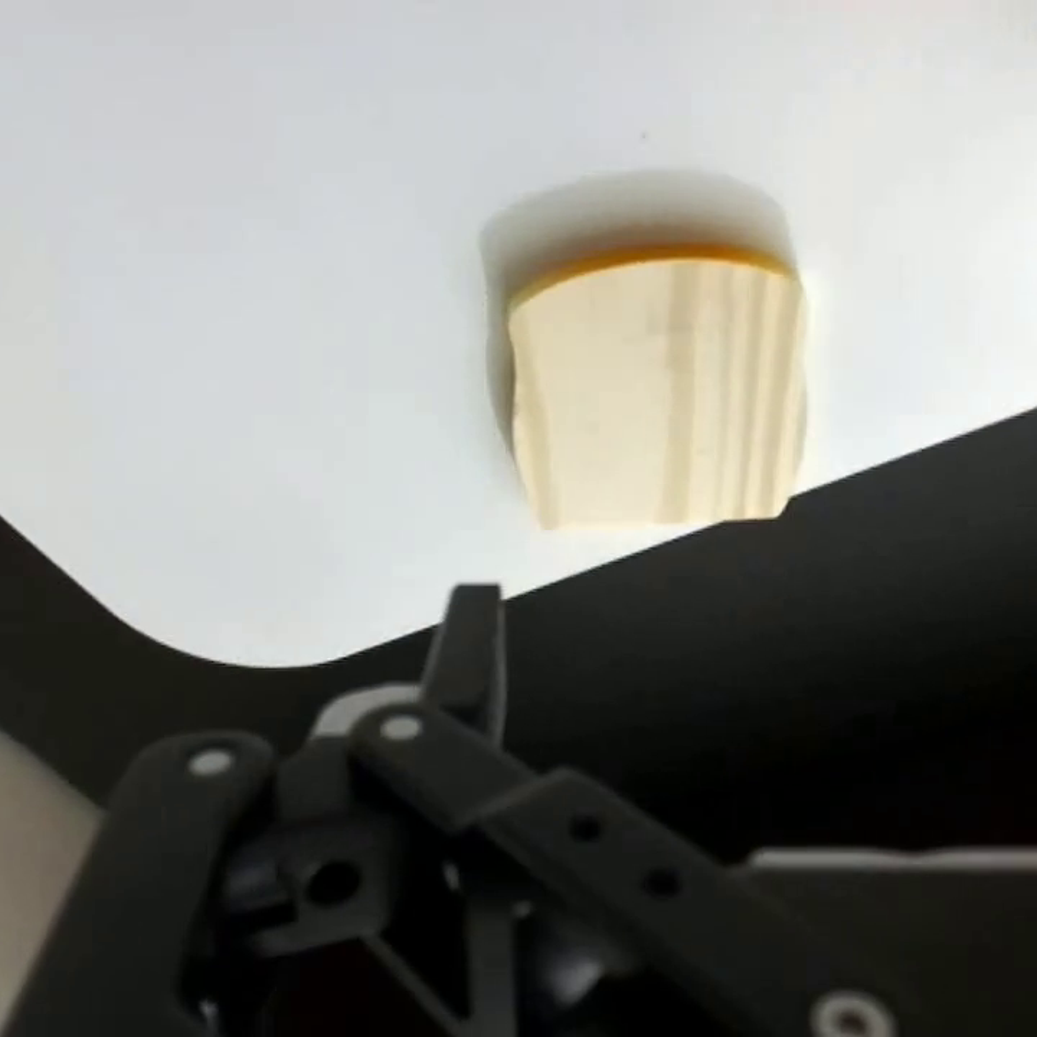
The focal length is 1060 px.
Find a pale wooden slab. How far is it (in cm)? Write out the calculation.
Pixel: (656, 340)
Opposite edges: (514, 396), (802, 384)
Apparent span = √((802 − 514)² + (396 − 384)²) = 288 px
True span ≈ 6.3 cm
Distance from the camera = focal length × true span ÷ apparent span = 1060 × 6.3 ÷ 288 = 23.2 cm
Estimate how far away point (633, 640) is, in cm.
68.7
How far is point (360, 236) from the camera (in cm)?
20.6
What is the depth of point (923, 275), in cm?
21.8
